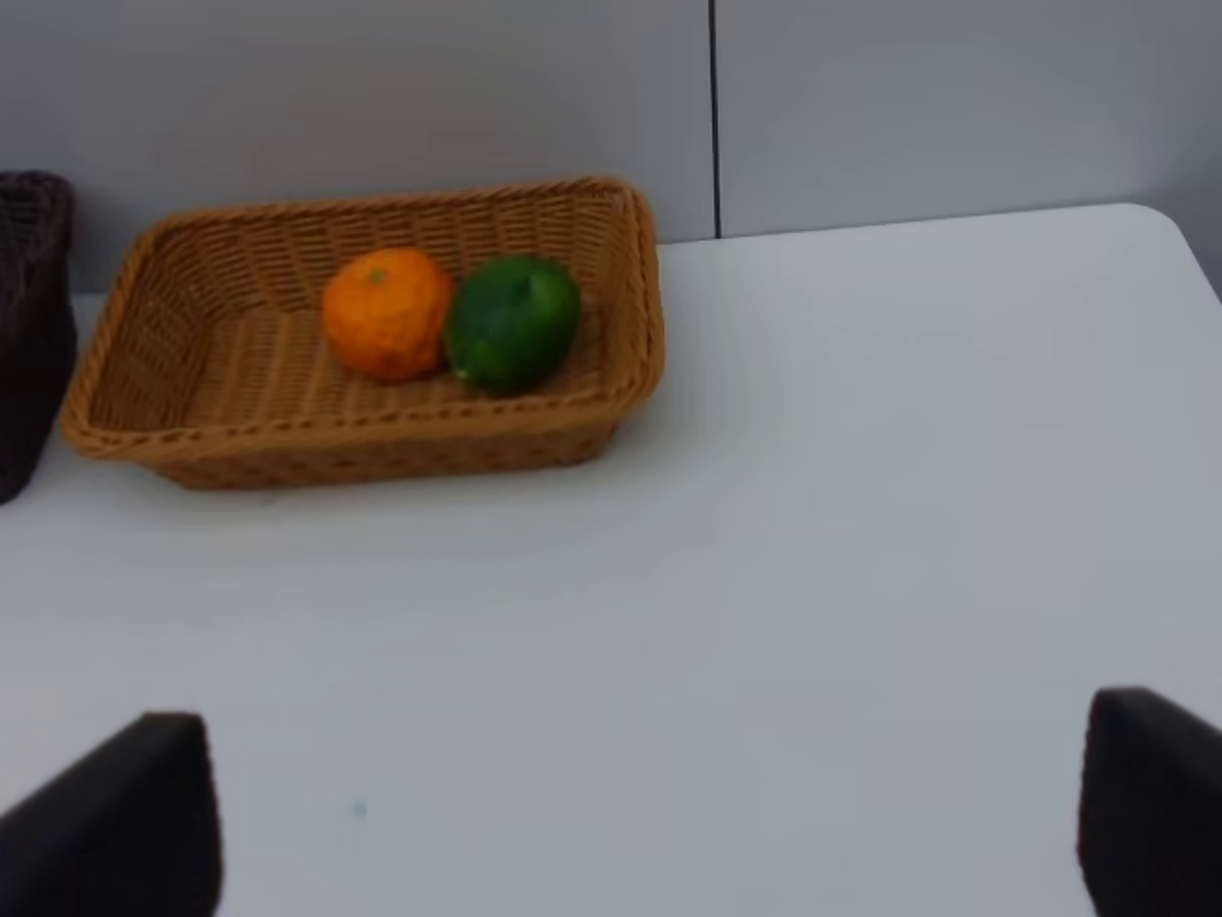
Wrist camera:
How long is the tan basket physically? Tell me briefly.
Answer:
Around 29.5 centimetres, longest side.
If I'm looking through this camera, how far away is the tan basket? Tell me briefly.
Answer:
57.5 centimetres, roughly.
